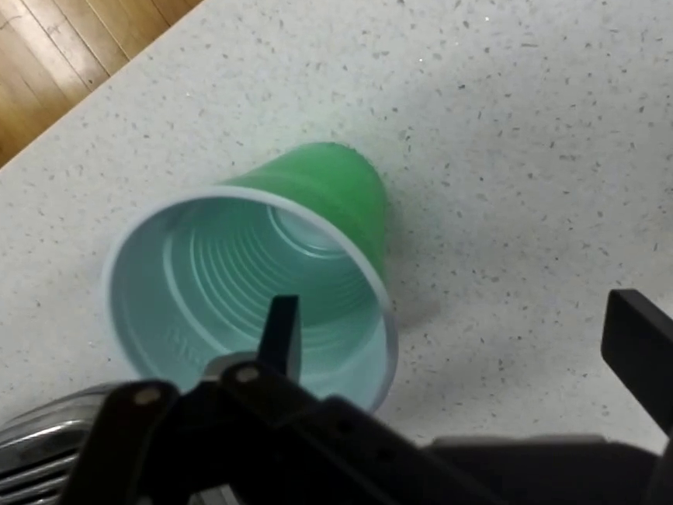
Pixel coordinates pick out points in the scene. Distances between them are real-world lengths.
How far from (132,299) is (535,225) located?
178 mm

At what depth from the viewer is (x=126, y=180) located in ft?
0.959

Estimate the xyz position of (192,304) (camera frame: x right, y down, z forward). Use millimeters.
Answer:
(-54, 19, 214)

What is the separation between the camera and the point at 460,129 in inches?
9.78

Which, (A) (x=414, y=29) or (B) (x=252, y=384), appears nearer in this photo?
(B) (x=252, y=384)

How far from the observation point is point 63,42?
1180mm

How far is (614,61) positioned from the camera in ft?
0.740

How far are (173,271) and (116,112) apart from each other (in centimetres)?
11.7

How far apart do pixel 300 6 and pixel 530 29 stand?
3.76 inches

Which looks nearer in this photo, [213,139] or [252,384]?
[252,384]

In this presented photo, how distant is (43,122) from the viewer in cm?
127.3

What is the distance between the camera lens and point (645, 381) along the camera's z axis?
0.137 metres

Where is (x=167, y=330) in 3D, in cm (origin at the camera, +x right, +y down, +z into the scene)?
(-6.0, 2.8, 20.1)

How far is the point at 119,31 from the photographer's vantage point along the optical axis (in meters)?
1.147

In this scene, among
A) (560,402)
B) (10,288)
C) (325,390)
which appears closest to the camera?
(325,390)

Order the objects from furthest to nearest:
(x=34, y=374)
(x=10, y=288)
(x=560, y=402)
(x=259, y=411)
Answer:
(x=34, y=374) → (x=10, y=288) → (x=560, y=402) → (x=259, y=411)

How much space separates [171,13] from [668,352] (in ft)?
3.836

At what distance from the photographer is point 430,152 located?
0.255 meters

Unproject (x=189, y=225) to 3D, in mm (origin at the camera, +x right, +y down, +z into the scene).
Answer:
(-51, -9, 198)

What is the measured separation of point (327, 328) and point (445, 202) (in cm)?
8.3

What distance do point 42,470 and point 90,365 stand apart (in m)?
0.065

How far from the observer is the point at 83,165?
293 mm

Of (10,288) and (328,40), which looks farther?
(10,288)
